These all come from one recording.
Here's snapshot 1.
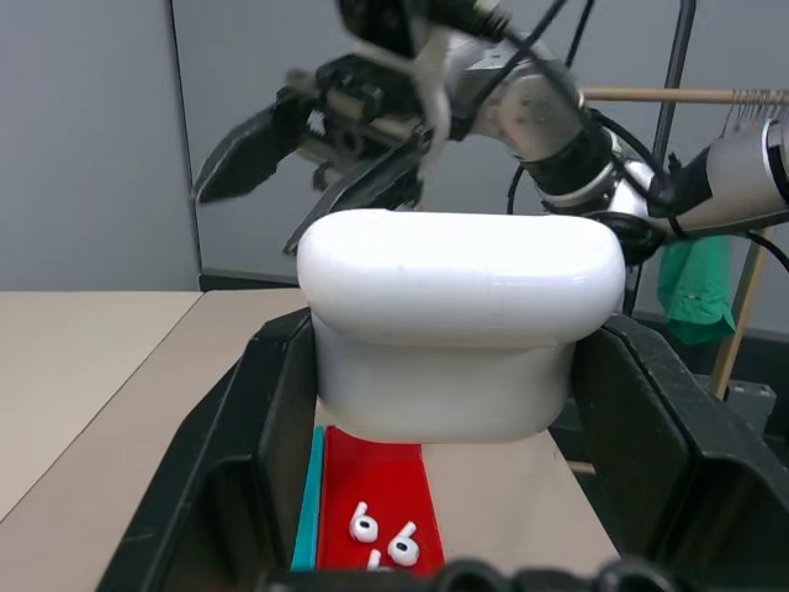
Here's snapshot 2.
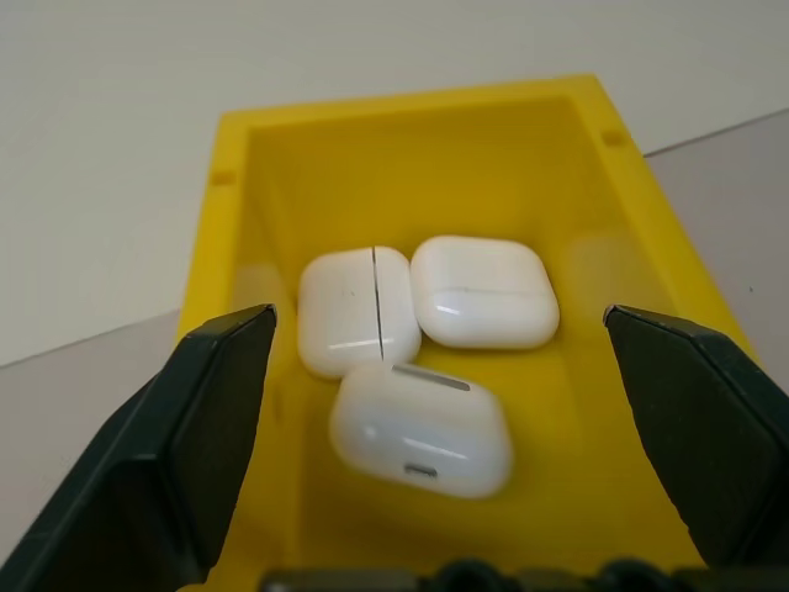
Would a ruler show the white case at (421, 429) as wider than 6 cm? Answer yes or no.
no
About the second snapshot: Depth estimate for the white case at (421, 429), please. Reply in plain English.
Somewhere near 13.5 cm.
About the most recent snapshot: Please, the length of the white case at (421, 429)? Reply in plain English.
Probably 5.3 cm.
